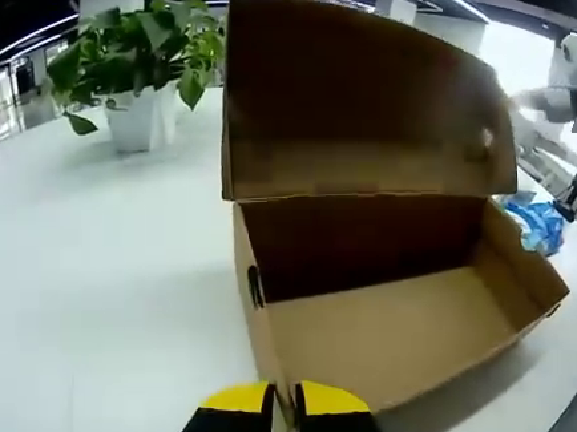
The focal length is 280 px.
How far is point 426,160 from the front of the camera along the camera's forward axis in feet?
0.763

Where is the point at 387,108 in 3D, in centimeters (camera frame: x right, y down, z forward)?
(8.1, -9.2, 21.2)

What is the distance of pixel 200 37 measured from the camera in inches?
16.91

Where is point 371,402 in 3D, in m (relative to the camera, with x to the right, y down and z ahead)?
(0.062, 0.134, 0.166)

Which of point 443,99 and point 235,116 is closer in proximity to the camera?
point 235,116

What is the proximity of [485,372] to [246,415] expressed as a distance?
24.8 cm

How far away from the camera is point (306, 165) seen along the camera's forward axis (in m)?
0.207

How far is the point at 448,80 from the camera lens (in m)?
0.218

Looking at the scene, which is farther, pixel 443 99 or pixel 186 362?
pixel 443 99

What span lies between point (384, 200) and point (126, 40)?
41.6 centimetres

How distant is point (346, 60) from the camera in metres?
0.207

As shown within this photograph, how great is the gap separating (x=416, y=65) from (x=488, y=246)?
0.220 metres

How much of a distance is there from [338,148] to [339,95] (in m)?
0.047

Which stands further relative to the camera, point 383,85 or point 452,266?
point 452,266

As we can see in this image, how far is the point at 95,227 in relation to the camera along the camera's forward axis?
11.73 inches

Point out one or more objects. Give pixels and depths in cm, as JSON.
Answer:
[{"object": "white table", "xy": [47, 306], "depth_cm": 19.8}, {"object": "brown cardboard shoe box", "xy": [406, 332], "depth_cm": 21.9}, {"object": "potted plant", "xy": [133, 53], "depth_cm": 32.1}]

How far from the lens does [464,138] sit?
0.780 ft

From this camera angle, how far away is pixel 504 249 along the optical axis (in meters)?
0.251
